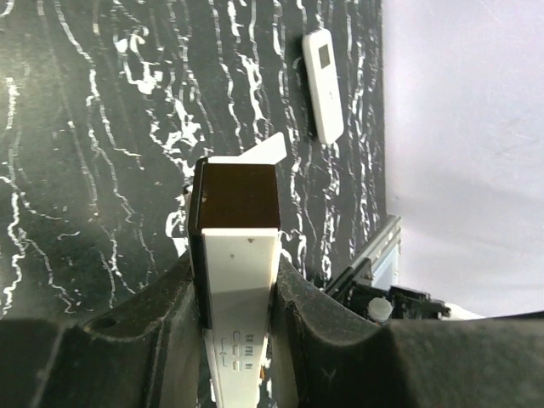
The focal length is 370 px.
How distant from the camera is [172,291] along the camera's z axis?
93 mm

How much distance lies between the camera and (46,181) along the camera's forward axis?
0.20 metres

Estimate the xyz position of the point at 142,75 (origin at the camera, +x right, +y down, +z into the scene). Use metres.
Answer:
(-0.092, -0.091, 0.254)

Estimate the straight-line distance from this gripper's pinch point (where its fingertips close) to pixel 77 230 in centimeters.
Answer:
13.3

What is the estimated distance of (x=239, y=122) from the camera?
1.150 feet

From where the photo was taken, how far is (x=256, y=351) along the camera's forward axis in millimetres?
140

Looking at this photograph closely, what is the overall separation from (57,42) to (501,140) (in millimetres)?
708

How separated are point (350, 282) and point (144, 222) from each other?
426 millimetres

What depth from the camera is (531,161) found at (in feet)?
2.17

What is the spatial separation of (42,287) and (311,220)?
1.128ft

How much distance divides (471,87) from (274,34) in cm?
45.3

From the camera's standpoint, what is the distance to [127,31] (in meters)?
0.24

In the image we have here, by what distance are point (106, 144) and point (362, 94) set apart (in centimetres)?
46.7

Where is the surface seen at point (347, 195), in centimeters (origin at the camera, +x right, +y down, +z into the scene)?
(11.6, -1.4, 58.9)

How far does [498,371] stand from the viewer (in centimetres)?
3.2

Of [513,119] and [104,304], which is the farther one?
[513,119]

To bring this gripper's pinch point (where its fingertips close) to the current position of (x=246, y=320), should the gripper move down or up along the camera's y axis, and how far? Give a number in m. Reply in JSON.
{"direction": "down", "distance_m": 0.020}

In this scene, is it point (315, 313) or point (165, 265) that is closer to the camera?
point (315, 313)

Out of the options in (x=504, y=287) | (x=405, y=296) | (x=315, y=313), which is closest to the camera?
(x=315, y=313)

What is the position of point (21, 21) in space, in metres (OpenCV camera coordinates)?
(-0.136, -0.099, 0.187)

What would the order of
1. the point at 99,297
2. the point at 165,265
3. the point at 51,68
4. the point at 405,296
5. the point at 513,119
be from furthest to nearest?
the point at 513,119
the point at 405,296
the point at 165,265
the point at 99,297
the point at 51,68

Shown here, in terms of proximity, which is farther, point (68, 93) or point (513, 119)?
point (513, 119)

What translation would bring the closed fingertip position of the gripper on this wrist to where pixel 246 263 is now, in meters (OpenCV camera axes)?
(0.008, -0.002, -0.046)

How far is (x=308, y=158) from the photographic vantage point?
47.2cm

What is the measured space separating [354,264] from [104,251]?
19.06 inches

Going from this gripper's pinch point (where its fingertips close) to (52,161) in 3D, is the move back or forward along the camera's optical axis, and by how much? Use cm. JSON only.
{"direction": "forward", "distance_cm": 5.9}

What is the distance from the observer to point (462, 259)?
78.5cm
